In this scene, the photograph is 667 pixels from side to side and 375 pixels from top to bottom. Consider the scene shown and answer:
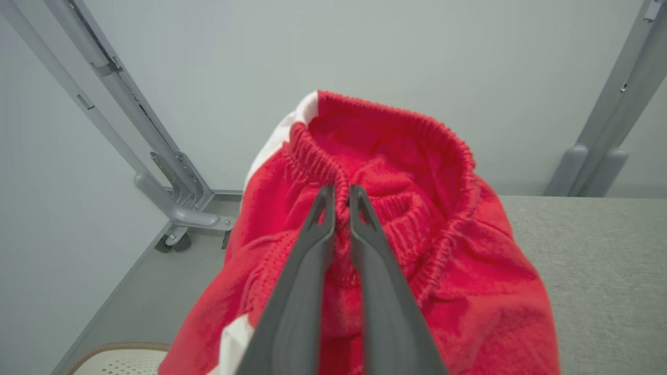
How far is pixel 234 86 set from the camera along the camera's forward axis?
0.564 metres

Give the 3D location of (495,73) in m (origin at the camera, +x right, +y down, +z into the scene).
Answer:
(0.274, -0.178, 0.423)

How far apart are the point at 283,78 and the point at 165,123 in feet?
1.325

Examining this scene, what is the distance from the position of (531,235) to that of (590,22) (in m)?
0.349

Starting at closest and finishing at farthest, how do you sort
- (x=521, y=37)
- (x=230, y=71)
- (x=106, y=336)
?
(x=521, y=37) < (x=230, y=71) < (x=106, y=336)

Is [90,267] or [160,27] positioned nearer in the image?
[160,27]

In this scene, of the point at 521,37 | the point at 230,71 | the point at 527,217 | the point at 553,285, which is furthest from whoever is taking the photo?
the point at 230,71

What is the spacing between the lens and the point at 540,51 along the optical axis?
38.6 centimetres

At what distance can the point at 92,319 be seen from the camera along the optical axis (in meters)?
0.571

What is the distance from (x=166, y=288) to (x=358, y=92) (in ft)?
2.412

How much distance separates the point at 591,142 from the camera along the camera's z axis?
1.504ft

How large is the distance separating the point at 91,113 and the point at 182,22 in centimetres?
31.0

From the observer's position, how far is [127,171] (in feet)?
2.114

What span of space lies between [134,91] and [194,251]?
480 mm

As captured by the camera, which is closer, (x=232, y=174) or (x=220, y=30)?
(x=220, y=30)

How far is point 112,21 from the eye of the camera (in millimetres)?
520

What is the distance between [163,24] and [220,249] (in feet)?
1.952

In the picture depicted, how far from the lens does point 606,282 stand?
19.4cm

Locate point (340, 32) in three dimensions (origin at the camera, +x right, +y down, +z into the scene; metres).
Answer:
(0.011, -0.254, 0.439)

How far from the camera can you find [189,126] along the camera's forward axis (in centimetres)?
68.0

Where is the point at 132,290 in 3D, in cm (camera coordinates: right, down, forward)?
(-58.2, 32.7, 71.0)

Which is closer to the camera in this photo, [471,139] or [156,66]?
[471,139]

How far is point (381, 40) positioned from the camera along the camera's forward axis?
43.2 centimetres
